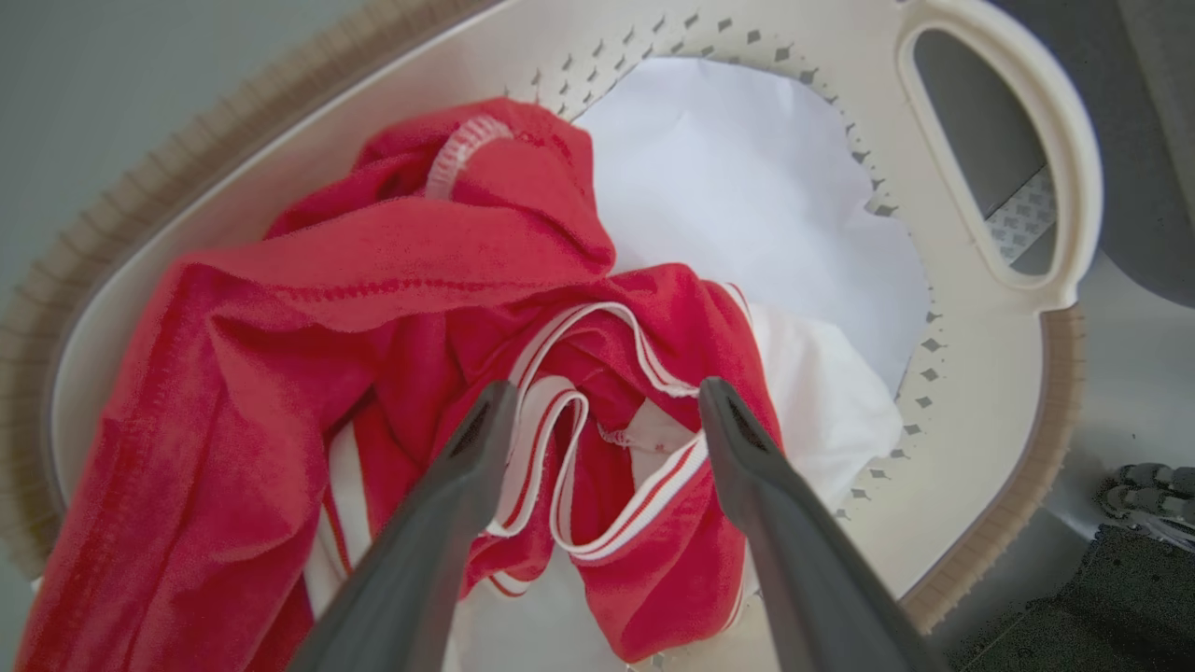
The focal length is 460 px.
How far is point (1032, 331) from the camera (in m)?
0.163
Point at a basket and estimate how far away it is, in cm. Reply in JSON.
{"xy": [416, 57], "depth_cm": 12.8}
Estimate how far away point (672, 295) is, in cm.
16.4
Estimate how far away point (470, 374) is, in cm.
15.3
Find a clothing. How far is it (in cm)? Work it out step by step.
Location: (205, 477)
Opposite edges: (113, 394), (762, 371)
Apparent size = sqrt((762 - 113)^2 + (394 - 371)^2) = 649 px
Actual size ≈ 19.3 cm
Distance from the camera = focal length * actual size / apparent size = 460 * 19.3 / 649 = 13.7 cm
